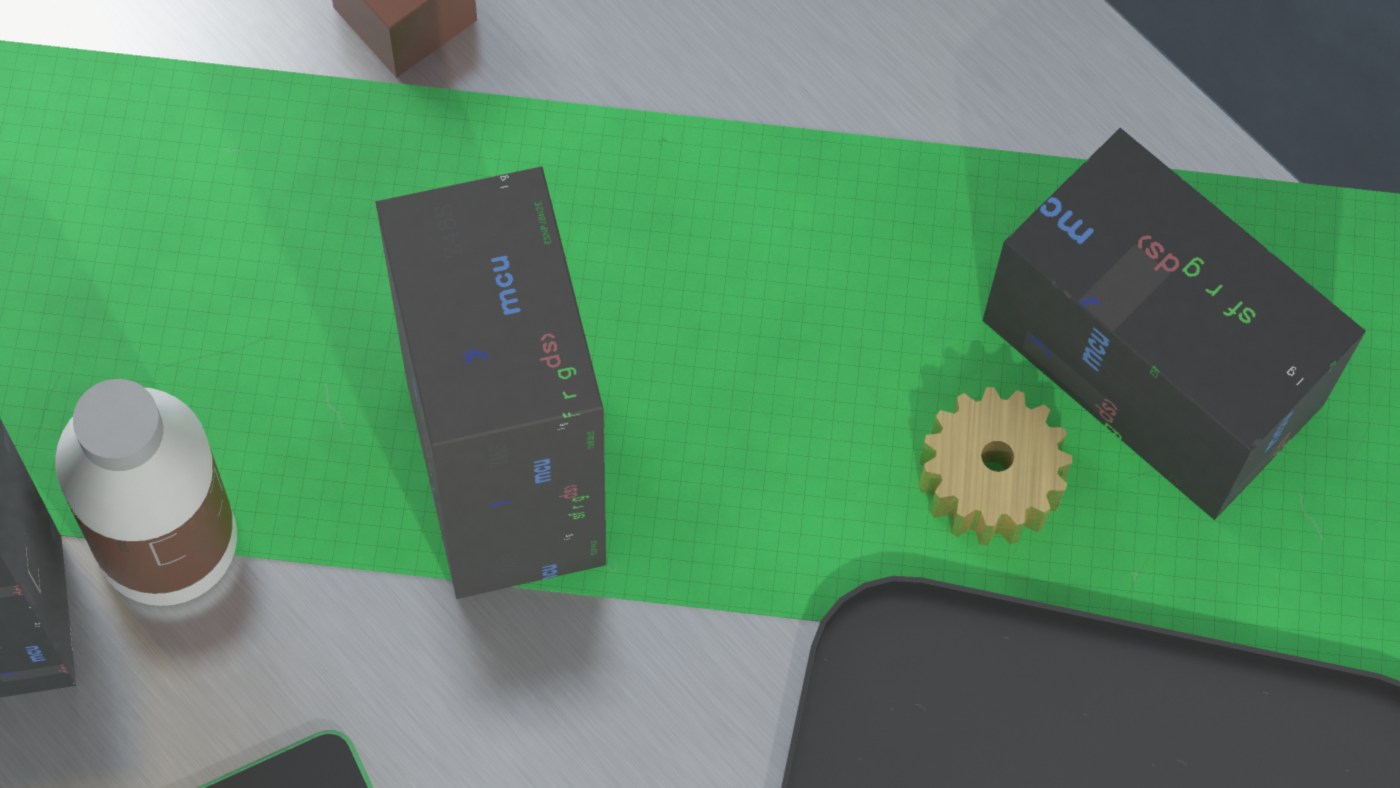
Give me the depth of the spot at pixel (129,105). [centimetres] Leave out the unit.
127.3
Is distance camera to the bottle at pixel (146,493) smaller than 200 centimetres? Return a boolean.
True
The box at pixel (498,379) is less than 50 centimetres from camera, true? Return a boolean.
False
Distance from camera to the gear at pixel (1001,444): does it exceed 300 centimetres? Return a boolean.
False
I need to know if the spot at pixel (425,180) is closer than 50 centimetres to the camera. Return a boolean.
False
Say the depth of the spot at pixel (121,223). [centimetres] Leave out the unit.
125.3
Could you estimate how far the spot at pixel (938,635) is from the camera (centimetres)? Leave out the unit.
119.2
